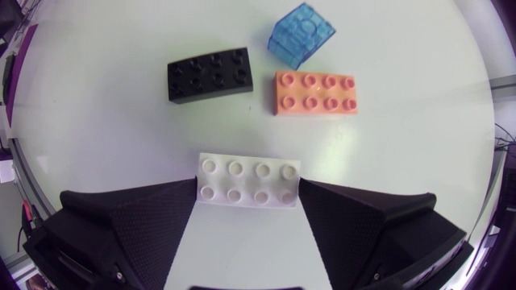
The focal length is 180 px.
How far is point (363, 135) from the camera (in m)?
0.140
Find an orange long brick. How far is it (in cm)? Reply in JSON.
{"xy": [314, 93], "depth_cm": 12.1}
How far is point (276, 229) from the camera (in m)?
0.142
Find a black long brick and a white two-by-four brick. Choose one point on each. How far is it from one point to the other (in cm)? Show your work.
Black long brick: pixel (210, 75), depth ~ 12.2 cm
White two-by-four brick: pixel (249, 183), depth ~ 11.0 cm
Difference across the image ~ 7.7 cm
Depth difference = 12.2 - 11.0 = 1.2 cm
Distance = sqrt(difference across the image**2 + depth difference**2) = sqrt(7.7**2 + 1.2**2) = 7.8 cm
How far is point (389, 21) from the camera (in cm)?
13.9
